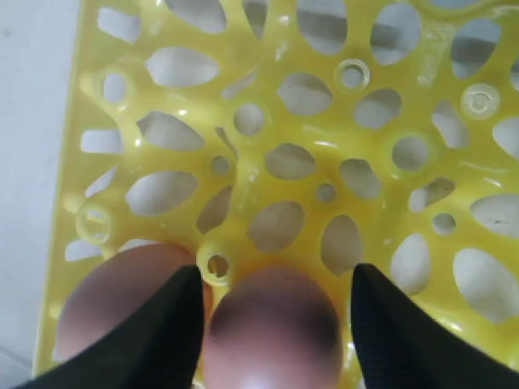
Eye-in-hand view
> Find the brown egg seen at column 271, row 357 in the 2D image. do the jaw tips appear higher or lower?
higher
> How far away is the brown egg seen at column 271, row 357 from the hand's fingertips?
2 centimeters
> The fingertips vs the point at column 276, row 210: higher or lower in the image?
lower
